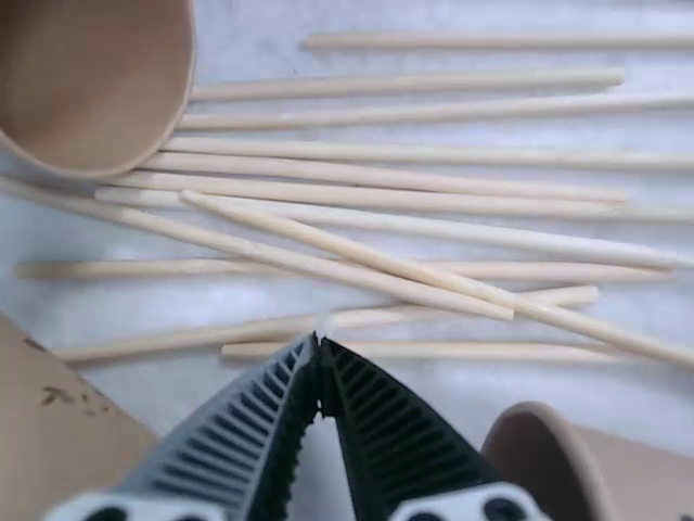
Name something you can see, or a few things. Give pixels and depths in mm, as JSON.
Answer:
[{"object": "chopsticks", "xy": [390, 195], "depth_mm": 145}]

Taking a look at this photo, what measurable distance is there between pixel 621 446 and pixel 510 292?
0.052 m

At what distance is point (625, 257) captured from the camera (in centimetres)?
13.5

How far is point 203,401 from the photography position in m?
0.144

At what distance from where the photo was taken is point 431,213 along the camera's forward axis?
0.144 m

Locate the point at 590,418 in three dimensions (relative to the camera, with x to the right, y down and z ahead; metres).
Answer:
(0.064, 0.041, 0.129)

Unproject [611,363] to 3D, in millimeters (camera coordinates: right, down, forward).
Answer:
(70, 27, 131)

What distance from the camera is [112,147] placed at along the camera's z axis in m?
0.150

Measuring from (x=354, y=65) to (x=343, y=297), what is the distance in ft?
0.243

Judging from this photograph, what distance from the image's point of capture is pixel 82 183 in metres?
0.160

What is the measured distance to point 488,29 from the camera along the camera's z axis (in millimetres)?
152

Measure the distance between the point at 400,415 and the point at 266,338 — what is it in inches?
2.35

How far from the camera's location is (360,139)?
152 millimetres

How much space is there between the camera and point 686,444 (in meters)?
0.125

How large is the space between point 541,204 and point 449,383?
57mm
